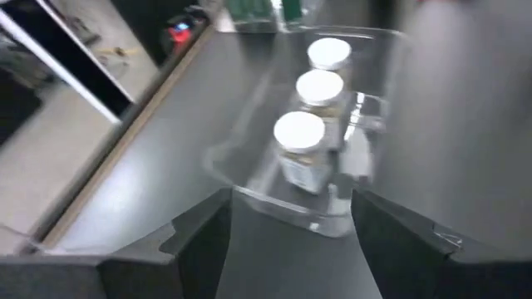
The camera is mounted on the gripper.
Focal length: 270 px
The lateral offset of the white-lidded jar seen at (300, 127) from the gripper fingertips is 0.022m to the right.
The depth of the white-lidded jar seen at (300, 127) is 0.277m.
